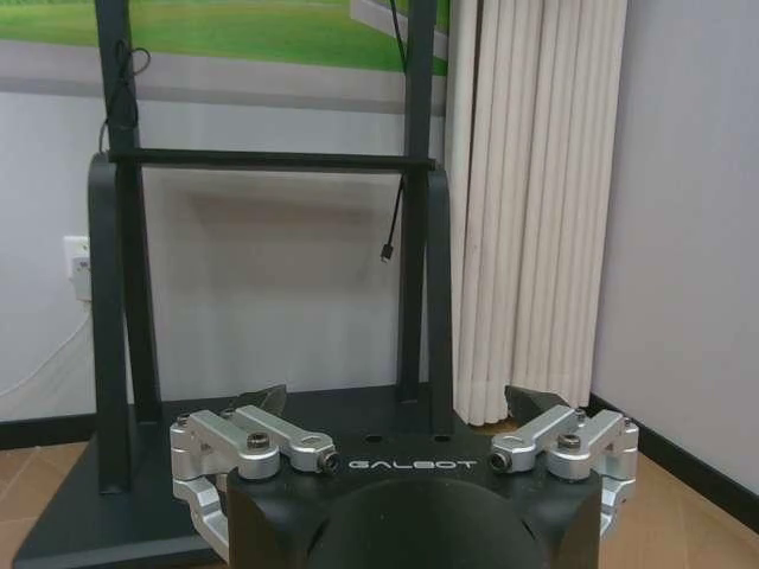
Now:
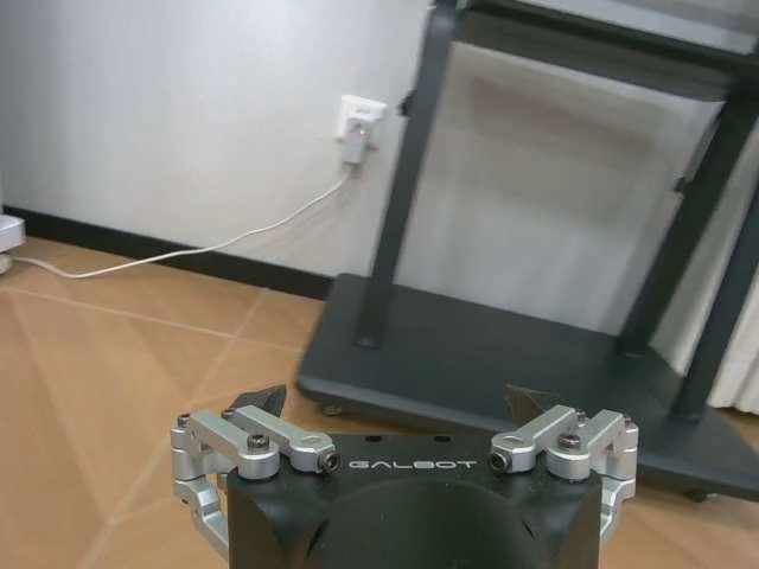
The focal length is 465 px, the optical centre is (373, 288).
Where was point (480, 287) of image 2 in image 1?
[266, 377]
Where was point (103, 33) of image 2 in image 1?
out of view
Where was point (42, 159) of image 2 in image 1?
out of view
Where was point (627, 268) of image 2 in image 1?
[393, 321]
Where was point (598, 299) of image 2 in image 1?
[378, 355]
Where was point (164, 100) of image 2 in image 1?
out of view
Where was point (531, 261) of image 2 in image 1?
[305, 340]
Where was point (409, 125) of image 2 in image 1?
[92, 270]
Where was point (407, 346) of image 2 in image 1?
[166, 475]
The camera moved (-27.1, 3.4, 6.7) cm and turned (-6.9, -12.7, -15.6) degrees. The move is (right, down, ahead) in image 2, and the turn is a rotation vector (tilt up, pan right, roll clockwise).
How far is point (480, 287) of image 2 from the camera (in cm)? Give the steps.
Same point in image 1: (266, 377)
Lens distortion: small
Corrected for the turn = (266, 377) rotated by (6.9, 12.7, 15.6) degrees = (359, 302)
Disparity in x = 359 - 480 = -121 px
Pixels from centre = 359 - 373 = -14 px
Depth = (focal length × move right - pixels from centre × move ahead) / disparity = (465 × (-27.1) - (-14) × 6.7) / (-121) = (-12601.5 - (-93.8)) / (-121) = -12507.7 / (-121) = 103.4 cm
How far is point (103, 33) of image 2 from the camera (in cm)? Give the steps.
Same point in image 1: out of view, so can't triangulate
Depth by eye ≈ 86.8 cm
